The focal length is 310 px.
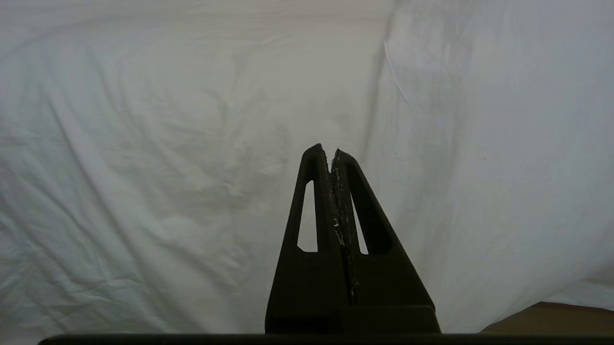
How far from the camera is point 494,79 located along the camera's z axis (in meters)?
0.276

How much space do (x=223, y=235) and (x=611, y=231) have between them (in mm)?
365

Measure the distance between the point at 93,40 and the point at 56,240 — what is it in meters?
0.246

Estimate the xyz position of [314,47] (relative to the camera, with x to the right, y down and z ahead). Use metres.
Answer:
(0.009, -0.143, 0.351)

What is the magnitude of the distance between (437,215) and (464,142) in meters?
0.070

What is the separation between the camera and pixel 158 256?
0.346m

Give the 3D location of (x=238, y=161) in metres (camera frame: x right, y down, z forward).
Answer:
(-0.073, -0.012, 0.328)

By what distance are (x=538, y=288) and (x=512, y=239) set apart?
5.6cm

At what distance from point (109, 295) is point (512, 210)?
442 mm

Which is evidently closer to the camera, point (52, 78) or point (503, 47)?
point (503, 47)

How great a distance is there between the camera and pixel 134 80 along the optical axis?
344mm

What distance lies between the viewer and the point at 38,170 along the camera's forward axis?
339 mm

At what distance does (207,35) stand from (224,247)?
261 mm

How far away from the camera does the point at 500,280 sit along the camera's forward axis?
266mm

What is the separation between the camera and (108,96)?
0.340 m

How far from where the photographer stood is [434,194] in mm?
278

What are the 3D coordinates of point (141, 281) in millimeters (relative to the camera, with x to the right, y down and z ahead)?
(-193, 126, 356)

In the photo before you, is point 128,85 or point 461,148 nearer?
point 461,148

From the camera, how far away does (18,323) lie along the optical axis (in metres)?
0.430

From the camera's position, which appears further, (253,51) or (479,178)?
(253,51)

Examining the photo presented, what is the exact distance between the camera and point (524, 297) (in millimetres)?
273
